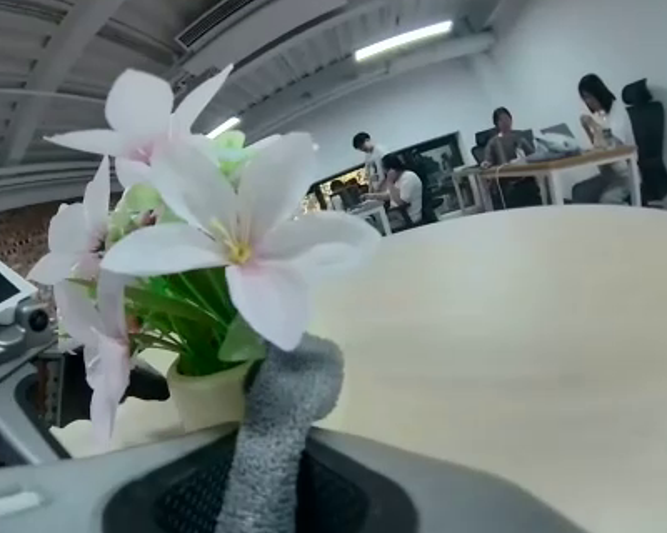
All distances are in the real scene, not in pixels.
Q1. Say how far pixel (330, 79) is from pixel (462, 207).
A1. Somewhere around 3092 mm.

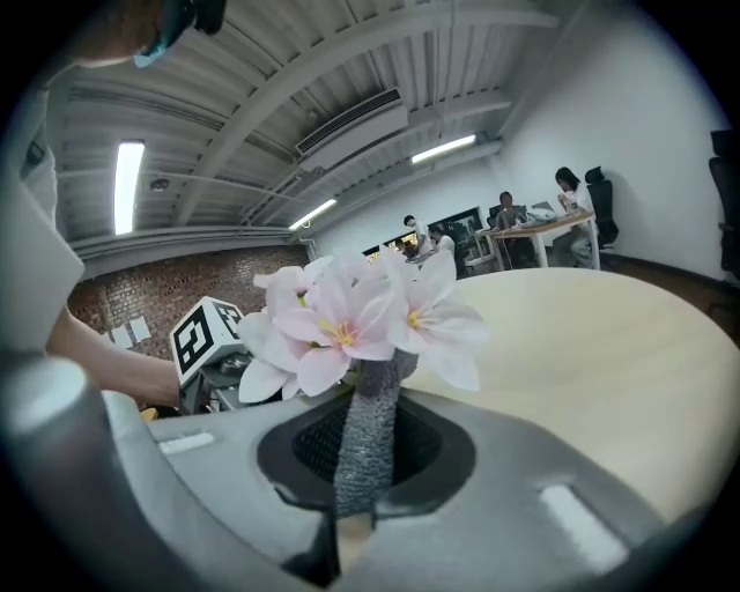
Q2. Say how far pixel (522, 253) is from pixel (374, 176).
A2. Somewhere around 3595 mm.

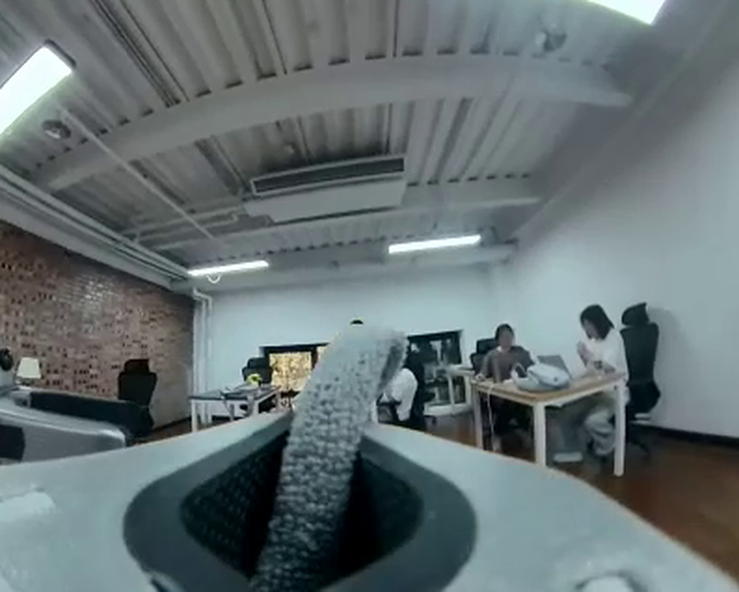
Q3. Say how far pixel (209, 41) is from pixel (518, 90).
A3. Somewhere around 2095 mm.

